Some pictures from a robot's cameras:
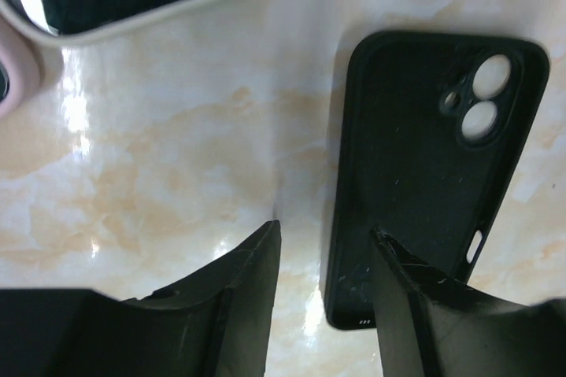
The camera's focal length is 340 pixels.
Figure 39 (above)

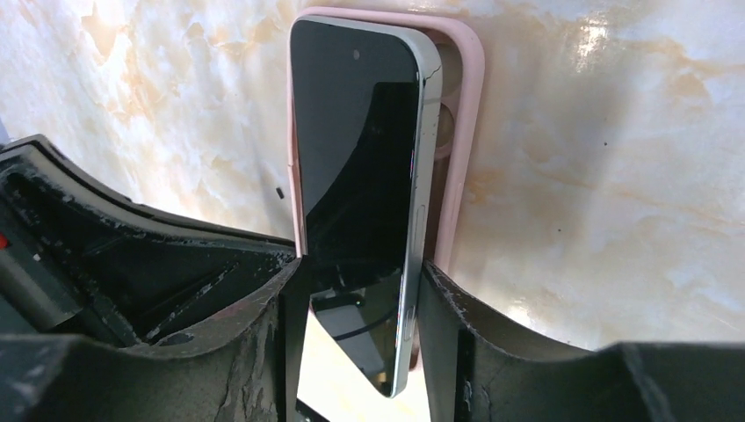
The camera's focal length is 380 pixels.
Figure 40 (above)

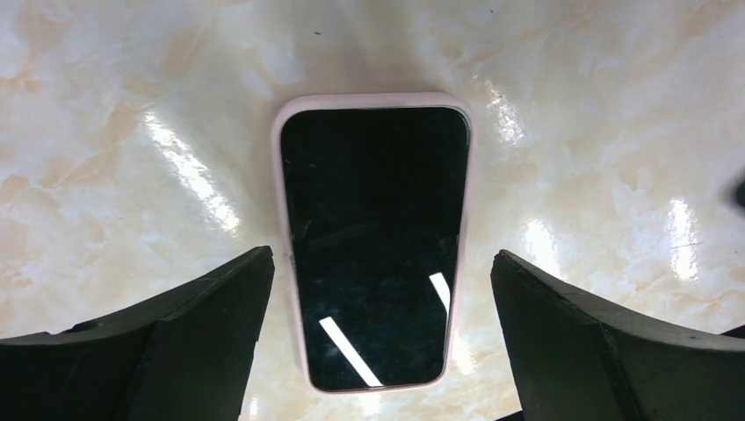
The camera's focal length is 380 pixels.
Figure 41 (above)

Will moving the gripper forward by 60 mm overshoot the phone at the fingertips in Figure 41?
Yes
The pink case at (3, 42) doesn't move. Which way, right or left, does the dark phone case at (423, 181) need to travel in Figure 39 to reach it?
left
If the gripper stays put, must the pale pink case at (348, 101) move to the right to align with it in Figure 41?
Yes
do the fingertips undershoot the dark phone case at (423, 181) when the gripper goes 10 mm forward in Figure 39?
Yes
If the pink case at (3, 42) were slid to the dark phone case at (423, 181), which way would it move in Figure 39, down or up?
down
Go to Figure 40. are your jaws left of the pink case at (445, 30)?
Yes
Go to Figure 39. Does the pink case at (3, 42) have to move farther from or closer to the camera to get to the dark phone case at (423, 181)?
farther
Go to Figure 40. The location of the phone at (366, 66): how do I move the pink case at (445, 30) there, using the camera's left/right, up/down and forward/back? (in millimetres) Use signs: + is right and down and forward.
-24, 9, 5
